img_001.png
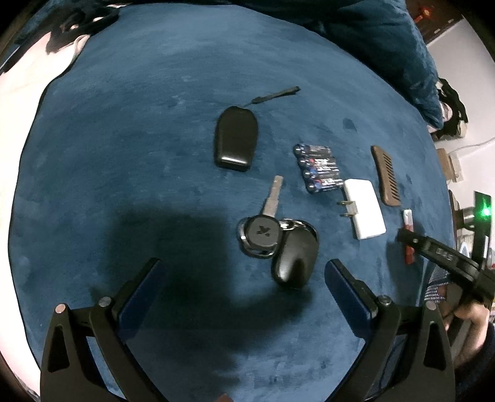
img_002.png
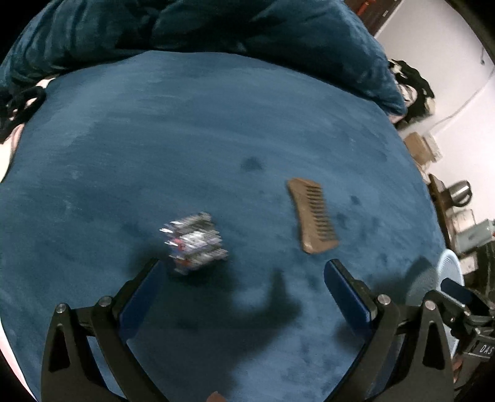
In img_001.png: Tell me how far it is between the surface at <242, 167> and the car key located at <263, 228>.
I'd say 5.1 centimeters.
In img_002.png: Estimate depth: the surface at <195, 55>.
The camera is 32.5 centimeters from the surface at <195, 55>.
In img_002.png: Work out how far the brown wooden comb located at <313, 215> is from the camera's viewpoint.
The brown wooden comb located at <313, 215> sits about 20.9 centimeters away.
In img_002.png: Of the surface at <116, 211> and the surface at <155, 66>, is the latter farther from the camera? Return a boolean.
true
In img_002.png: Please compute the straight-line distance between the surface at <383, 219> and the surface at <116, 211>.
~36.3 centimeters
